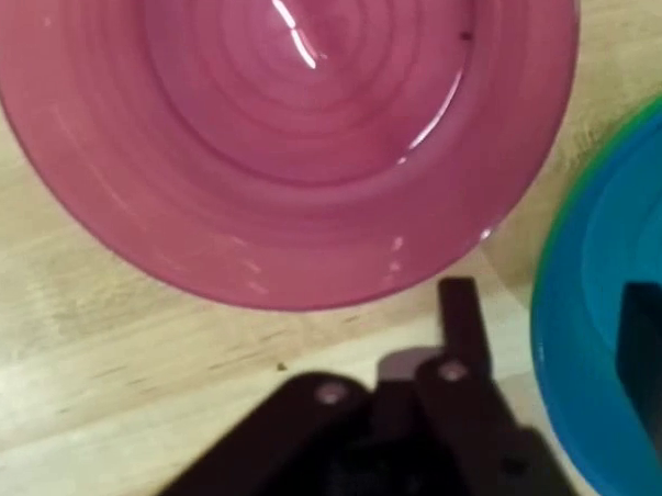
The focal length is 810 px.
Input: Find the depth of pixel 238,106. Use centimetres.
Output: 21.3
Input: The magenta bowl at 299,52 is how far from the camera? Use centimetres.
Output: 20.8
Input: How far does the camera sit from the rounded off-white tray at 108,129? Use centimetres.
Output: Rounded off-white tray not visible
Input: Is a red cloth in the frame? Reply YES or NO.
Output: NO
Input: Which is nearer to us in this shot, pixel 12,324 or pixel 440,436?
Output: pixel 440,436
